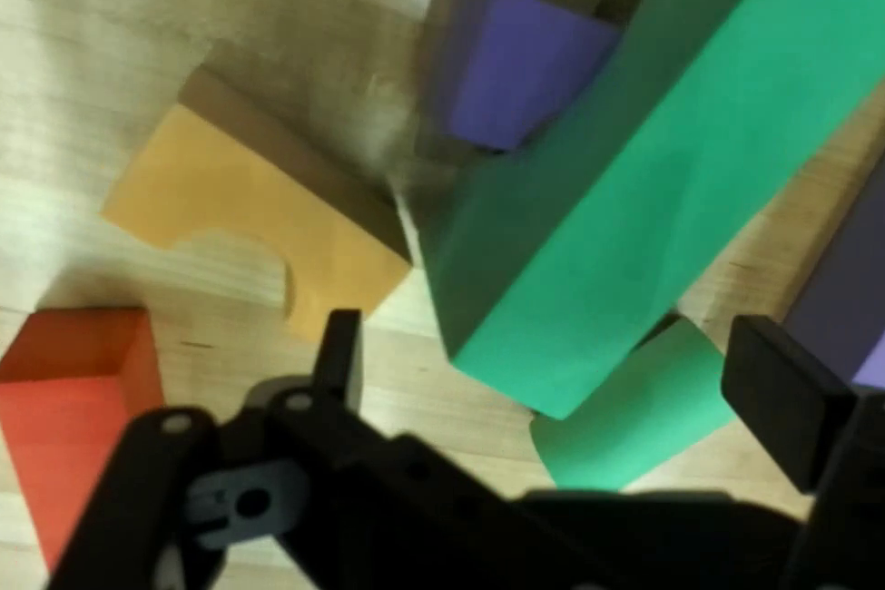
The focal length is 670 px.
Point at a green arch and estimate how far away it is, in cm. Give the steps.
Pixel: (687, 173)
Endpoints: (618, 48), (775, 194)
Apparent size = sqrt((775 - 618)^2 + (194 - 48)^2) = 214 px
True size: about 4.7 cm
Depth = focal length * true size / apparent size = 670 * 4.7 / 214 = 14.7 cm
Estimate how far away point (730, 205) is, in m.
0.139
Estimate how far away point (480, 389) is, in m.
0.260
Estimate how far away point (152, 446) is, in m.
0.100
